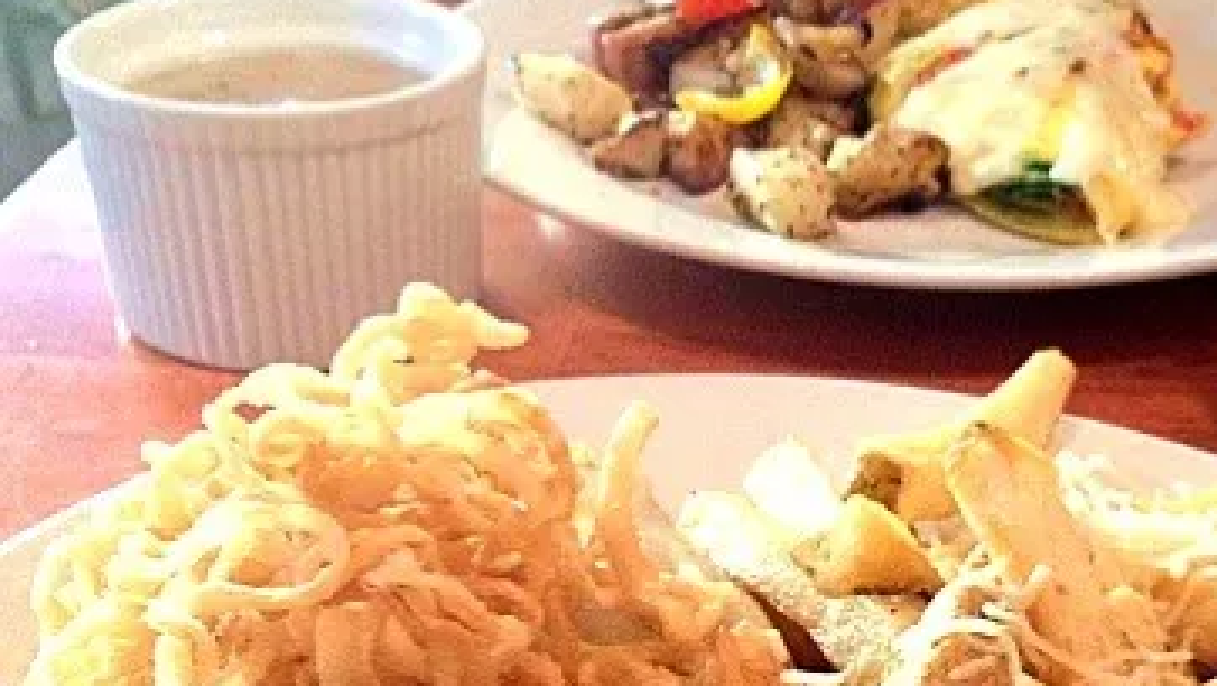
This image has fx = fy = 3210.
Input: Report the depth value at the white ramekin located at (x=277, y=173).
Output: 68.9cm
